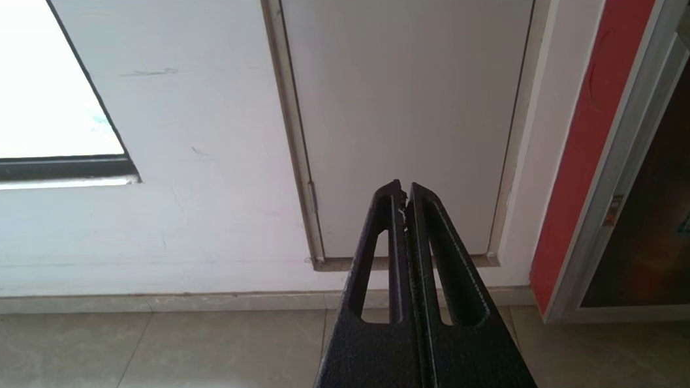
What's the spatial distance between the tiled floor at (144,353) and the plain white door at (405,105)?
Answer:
~42.3 inches
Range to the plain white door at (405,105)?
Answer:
~39.0 inches
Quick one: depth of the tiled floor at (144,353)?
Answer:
~51.5 inches
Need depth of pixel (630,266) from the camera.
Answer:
~38.1 inches
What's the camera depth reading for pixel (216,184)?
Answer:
~44.2 inches
